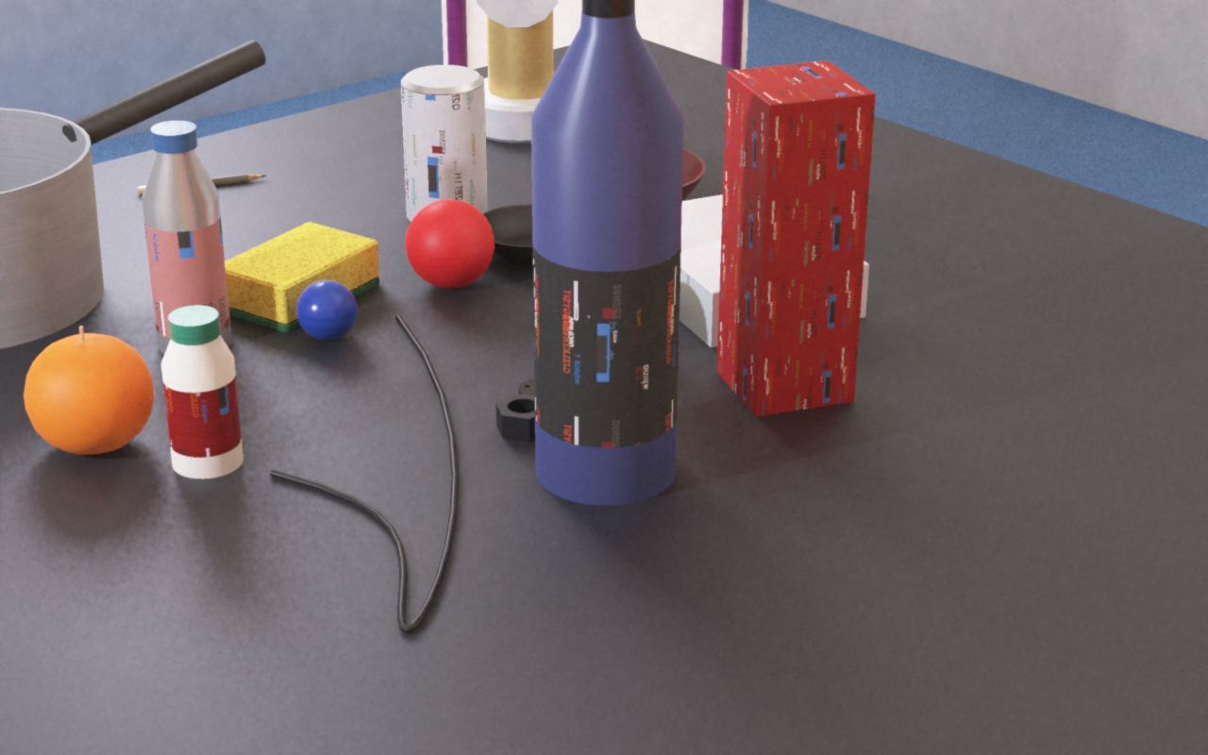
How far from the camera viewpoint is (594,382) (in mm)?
1150

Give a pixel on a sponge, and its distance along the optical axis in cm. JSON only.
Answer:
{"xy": [295, 267], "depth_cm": 141.9}

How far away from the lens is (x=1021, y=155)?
427.0 cm

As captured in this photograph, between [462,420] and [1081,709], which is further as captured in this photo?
[462,420]

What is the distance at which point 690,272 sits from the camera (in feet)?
4.58

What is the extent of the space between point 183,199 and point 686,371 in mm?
361

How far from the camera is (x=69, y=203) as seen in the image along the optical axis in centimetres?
138.3

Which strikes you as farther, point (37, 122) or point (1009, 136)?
point (1009, 136)

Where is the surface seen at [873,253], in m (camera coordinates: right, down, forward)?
(0.213, -0.098, 1.539)

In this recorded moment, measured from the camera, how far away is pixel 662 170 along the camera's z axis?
43.46 inches

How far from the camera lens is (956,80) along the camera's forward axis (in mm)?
4735

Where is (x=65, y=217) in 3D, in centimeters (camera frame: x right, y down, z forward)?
(-38.1, -11.3, 138.2)

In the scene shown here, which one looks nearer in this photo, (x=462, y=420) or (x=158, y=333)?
(x=462, y=420)

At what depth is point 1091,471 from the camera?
122.8cm

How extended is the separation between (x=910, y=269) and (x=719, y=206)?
0.16 metres

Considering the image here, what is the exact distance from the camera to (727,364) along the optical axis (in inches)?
52.29

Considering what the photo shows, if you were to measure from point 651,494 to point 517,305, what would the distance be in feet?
0.98

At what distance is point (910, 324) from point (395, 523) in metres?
0.45
